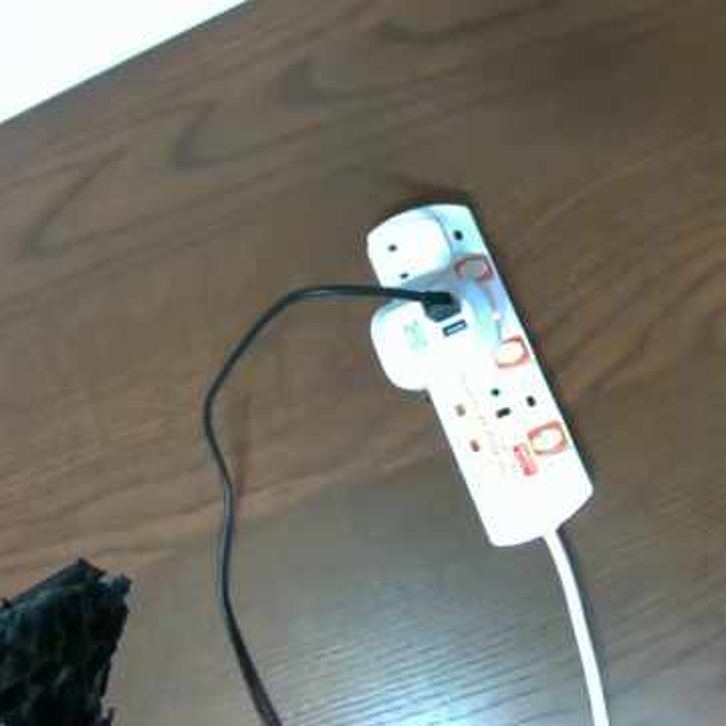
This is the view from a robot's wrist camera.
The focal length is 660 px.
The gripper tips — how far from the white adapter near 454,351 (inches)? About 10.5 inches straight-line.
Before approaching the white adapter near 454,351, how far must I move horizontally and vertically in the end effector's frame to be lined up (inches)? You'd move 0.9 inches right and 2.9 inches down.
